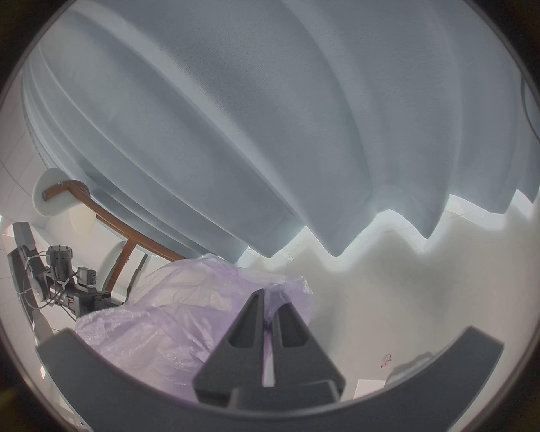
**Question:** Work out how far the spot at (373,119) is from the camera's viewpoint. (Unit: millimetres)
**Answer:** 153 mm

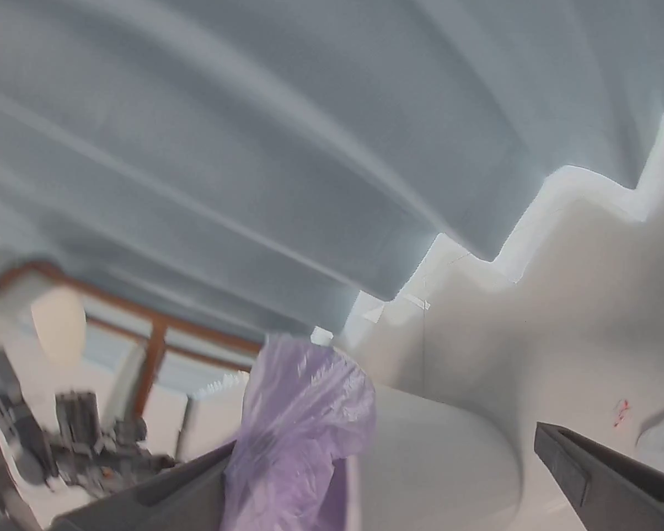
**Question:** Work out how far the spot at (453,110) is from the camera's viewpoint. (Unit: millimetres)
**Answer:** 273 mm

